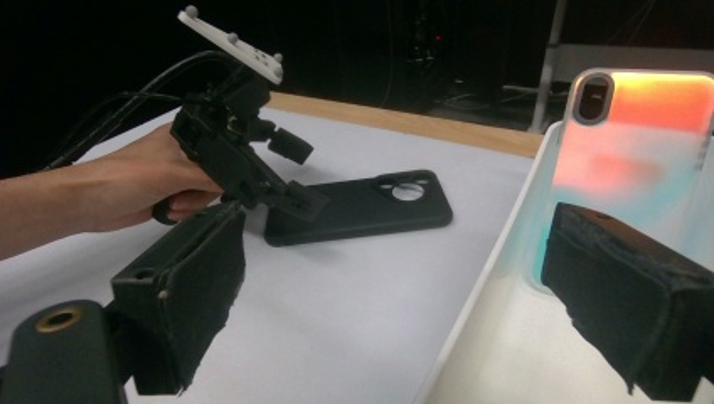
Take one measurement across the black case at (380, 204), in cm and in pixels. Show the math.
Real span ≈ 16.3 cm
Opposite edges: (266, 219), (445, 196)
Apparent span = sqrt((445 - 266)^2 + (219 - 196)^2) = 180 px
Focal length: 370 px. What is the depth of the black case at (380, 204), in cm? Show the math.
Depth = focal length * real span / apparent span = 370 * 16.3 / 180 = 33.5 cm
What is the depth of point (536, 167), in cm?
20.9
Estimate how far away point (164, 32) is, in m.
1.184
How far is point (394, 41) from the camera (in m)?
1.502
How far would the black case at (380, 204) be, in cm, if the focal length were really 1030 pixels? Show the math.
Depth = focal length * real span / apparent span = 1030 * 16.3 / 180 = 93.3 cm
